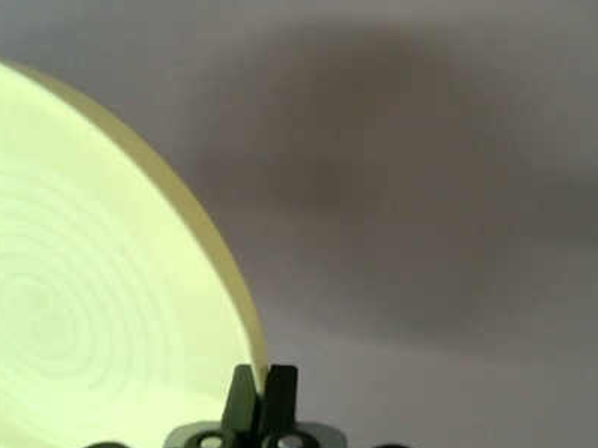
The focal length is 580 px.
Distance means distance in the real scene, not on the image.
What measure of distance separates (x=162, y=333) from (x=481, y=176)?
0.619 ft

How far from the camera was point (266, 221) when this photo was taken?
35.2 centimetres

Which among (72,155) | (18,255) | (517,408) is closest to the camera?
(72,155)

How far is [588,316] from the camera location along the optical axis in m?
0.315

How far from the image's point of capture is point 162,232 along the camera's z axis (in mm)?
155

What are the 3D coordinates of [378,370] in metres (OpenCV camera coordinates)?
(0.052, 0.096, 0.386)

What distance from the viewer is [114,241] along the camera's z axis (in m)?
0.163

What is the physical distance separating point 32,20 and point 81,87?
47mm

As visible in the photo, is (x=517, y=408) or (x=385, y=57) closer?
(x=385, y=57)

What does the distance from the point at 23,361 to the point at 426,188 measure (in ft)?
0.670

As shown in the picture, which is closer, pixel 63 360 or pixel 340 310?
pixel 63 360

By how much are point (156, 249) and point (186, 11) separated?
18.5 centimetres

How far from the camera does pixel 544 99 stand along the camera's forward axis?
0.867ft

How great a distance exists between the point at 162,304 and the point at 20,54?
259mm

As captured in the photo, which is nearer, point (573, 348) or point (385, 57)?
point (385, 57)

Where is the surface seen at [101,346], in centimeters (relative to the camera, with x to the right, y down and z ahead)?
(-6.2, 3.8, 18.5)

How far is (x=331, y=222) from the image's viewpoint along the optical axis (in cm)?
33.6

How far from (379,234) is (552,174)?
0.319 feet

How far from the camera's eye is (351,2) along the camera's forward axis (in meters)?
0.269

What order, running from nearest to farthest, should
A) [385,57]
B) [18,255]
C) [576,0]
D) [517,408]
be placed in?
[18,255], [576,0], [385,57], [517,408]

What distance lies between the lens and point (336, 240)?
1.123ft

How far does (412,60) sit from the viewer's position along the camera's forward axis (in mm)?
274

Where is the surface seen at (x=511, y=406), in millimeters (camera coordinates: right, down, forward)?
(133, 114, 365)
